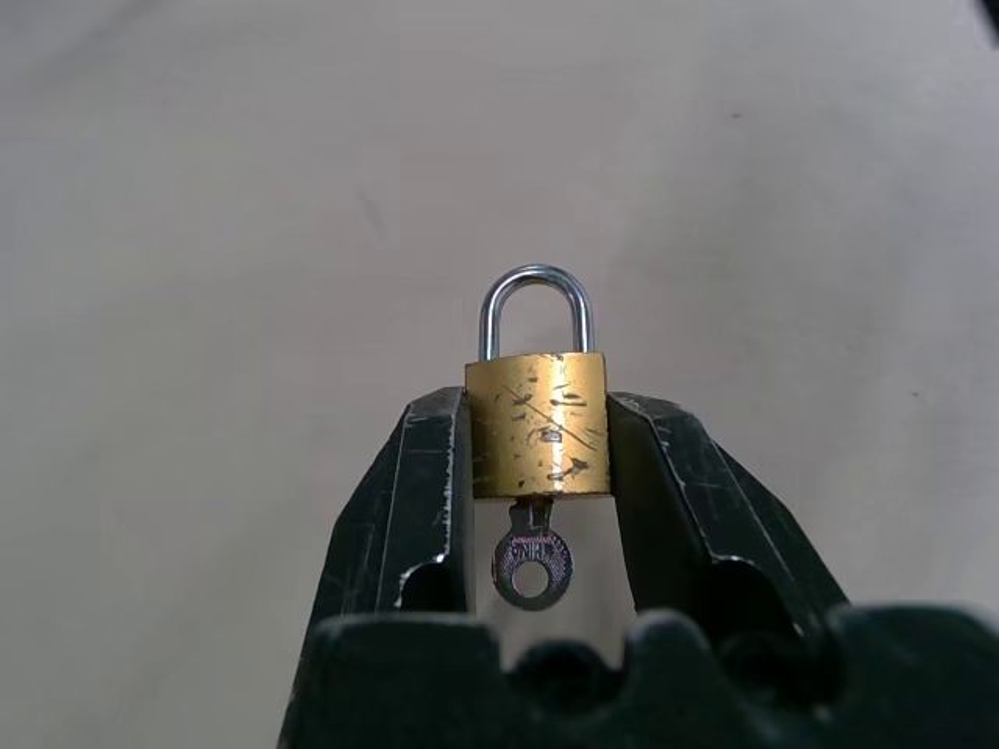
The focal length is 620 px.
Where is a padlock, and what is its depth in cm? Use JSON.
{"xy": [539, 404], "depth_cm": 9.2}
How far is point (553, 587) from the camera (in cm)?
8.7
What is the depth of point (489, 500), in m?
0.09
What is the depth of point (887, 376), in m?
0.15
